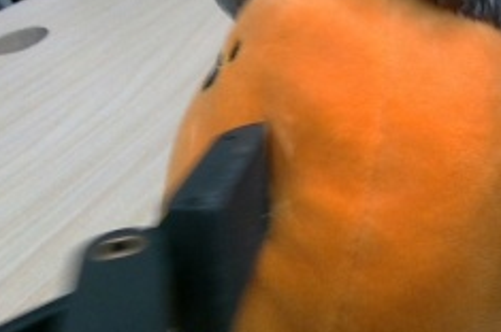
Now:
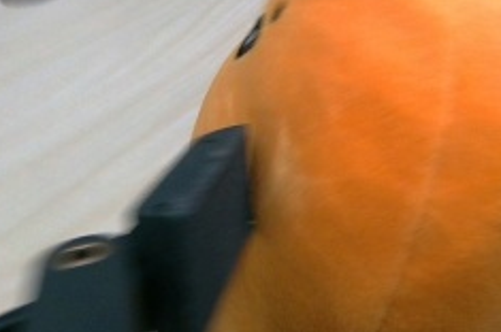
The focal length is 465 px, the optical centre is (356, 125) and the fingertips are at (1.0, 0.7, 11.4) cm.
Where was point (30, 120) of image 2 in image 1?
[24, 163]
